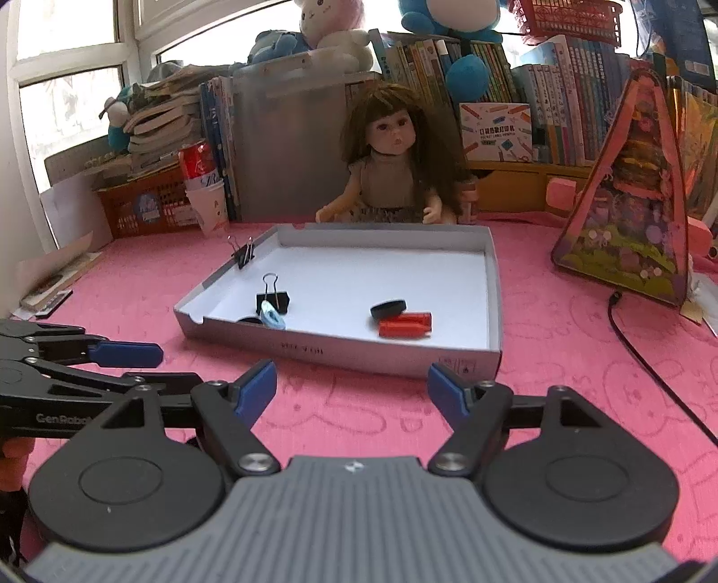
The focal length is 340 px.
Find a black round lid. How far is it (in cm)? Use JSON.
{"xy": [392, 308], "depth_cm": 30.0}
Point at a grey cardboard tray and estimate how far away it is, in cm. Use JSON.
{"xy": [332, 270], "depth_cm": 40.5}
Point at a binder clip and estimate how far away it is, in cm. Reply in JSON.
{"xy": [278, 298], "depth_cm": 33.7}
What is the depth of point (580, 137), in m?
0.42
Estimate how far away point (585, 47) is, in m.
0.35
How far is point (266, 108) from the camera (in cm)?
53.7
